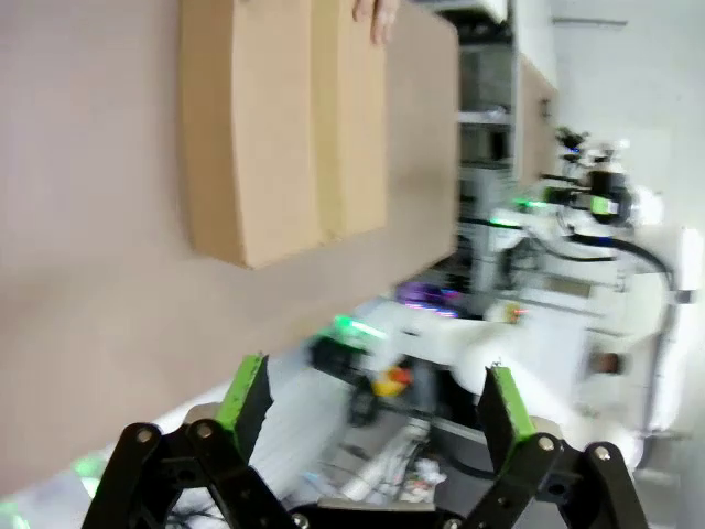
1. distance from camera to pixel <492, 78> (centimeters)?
290.7
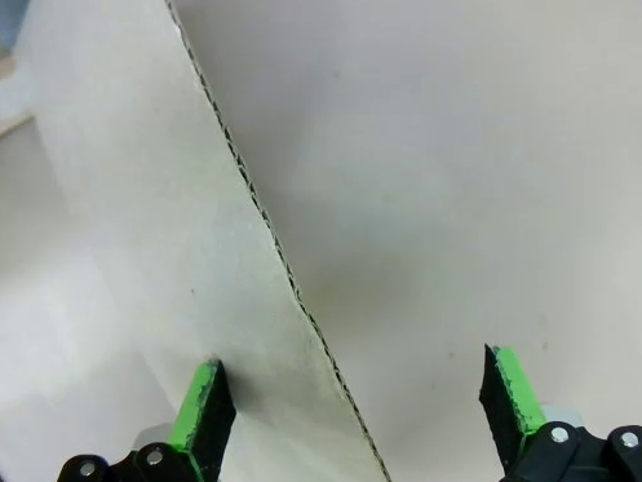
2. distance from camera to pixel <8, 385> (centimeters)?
28.7
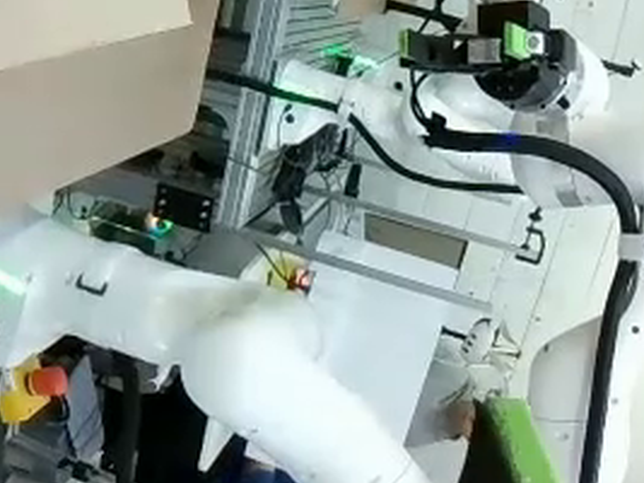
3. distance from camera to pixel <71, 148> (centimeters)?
79.6
